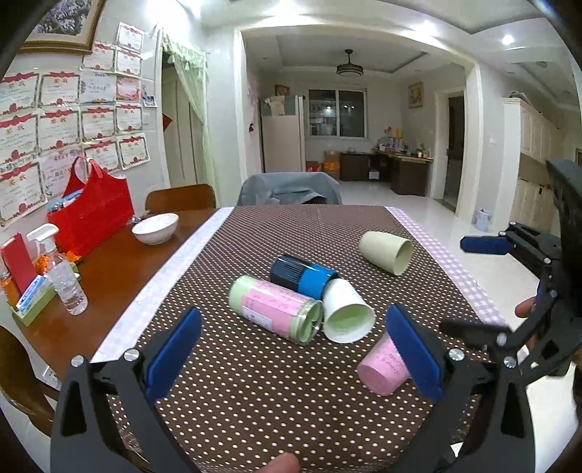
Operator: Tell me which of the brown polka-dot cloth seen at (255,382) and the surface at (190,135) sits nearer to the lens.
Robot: brown polka-dot cloth seen at (255,382)
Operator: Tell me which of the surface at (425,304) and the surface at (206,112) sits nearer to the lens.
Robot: surface at (425,304)
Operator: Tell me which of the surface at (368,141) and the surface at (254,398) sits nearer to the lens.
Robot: surface at (254,398)
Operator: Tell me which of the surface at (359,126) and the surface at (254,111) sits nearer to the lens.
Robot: surface at (254,111)
